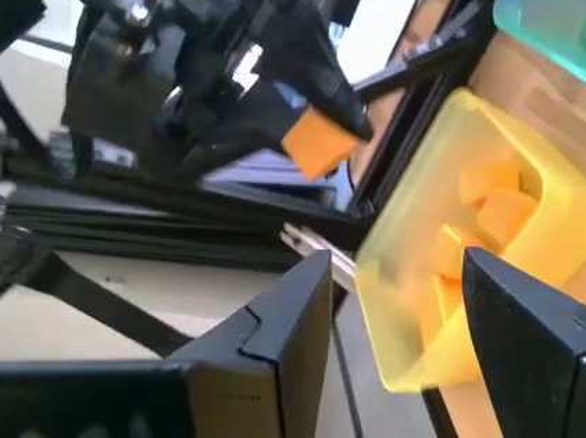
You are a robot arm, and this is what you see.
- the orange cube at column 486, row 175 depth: 32.5 cm
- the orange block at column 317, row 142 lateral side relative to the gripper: left
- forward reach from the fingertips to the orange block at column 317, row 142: 14.3 cm
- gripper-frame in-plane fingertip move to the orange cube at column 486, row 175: right: 8.2 cm; down: 4.9 cm
